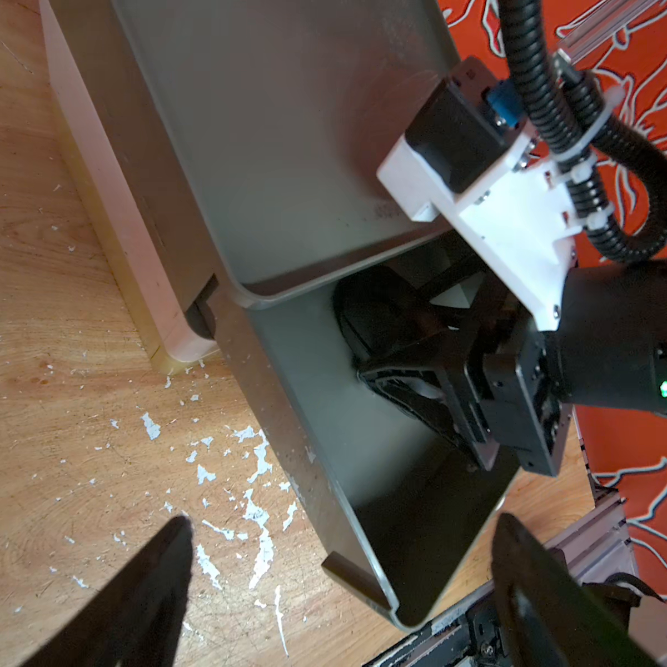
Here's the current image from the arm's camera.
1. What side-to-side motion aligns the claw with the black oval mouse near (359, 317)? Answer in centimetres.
Should be 1.1cm to the right.
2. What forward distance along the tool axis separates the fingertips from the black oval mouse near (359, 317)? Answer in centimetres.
13.8cm along the approach axis.
